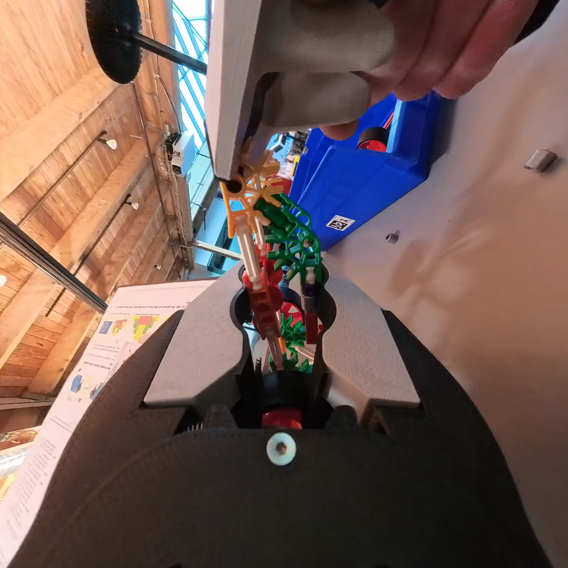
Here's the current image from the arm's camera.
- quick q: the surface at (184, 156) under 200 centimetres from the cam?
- Nope
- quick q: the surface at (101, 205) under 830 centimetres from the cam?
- Yep
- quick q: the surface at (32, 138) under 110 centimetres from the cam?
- Nope
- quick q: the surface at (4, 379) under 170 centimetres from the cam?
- Nope
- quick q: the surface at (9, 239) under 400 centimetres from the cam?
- Yep
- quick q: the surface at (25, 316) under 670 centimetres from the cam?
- Yep
